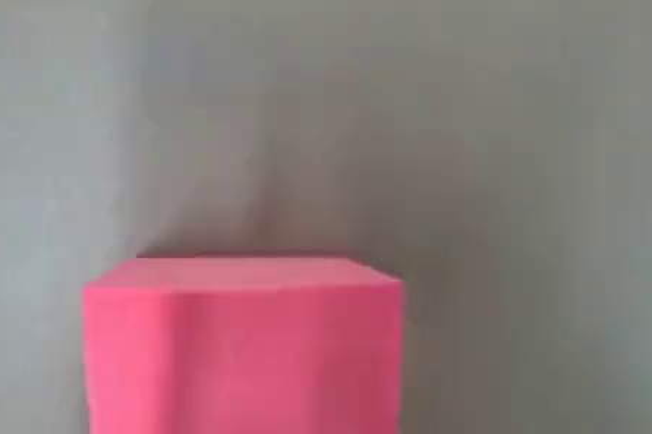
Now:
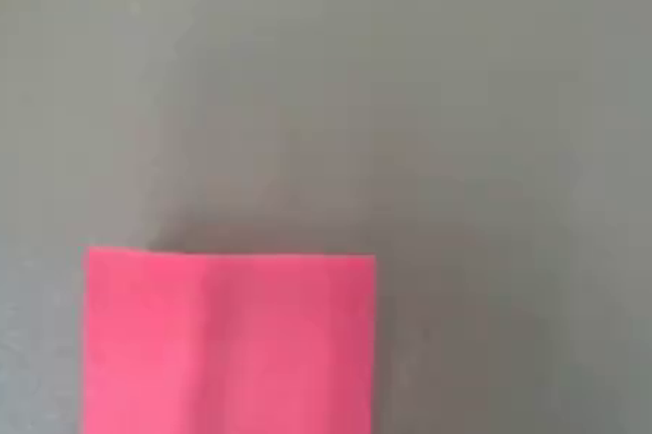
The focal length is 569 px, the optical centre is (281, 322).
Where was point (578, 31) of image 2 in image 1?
out of view
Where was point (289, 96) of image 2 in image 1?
out of view
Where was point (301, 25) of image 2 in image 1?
out of view
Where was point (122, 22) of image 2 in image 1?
out of view
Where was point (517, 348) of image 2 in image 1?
out of view
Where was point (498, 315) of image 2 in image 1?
out of view
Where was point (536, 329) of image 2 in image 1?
out of view
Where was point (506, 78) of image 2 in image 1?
out of view
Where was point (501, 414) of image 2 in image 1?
out of view
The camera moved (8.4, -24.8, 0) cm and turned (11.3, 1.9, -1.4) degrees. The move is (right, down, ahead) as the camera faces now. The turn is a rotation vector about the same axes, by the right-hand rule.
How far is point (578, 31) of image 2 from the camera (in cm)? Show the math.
Match in image 1: out of view, so can't triangulate
Depth ≈ 19.2 cm
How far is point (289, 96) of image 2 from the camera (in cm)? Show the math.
Match in image 1: out of view, so can't triangulate
Depth ≈ 17.8 cm
